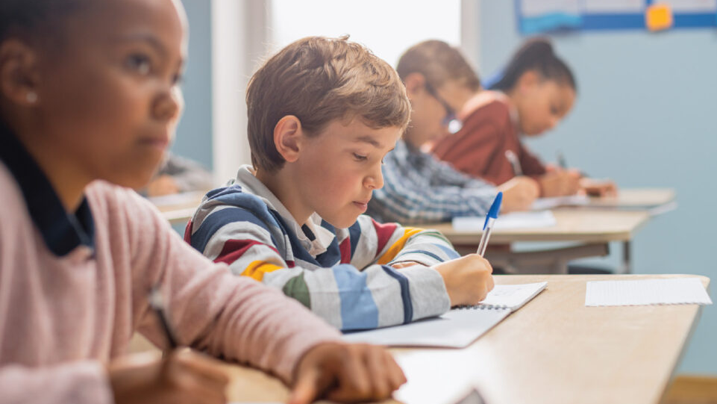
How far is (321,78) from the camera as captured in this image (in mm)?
1045

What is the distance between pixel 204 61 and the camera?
390 cm

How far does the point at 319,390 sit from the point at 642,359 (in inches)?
12.1

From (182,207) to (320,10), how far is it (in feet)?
5.92

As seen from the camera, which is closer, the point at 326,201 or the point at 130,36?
the point at 130,36

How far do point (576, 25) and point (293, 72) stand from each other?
293 cm

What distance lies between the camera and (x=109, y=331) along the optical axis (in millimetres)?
611

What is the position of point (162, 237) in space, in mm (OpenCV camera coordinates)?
(-181, 33, 680)

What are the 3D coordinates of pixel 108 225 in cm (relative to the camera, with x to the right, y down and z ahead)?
(-21, 2, 63)

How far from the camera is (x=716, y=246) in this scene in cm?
350

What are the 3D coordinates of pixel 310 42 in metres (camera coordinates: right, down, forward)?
(-0.07, -0.23, 1.08)

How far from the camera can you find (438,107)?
7.77ft

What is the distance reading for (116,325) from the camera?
642 mm

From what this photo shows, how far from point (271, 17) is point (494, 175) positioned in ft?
6.29

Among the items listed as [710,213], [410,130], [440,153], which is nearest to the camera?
[410,130]

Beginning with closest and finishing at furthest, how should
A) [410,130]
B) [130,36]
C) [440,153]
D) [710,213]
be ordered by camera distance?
[130,36]
[410,130]
[440,153]
[710,213]

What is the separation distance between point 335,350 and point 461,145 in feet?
7.34

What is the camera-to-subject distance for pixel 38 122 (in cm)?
50

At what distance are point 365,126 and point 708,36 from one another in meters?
3.01

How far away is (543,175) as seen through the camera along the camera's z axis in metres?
3.21

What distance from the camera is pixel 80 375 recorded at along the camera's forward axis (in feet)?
1.43

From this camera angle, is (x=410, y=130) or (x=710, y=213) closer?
(x=410, y=130)
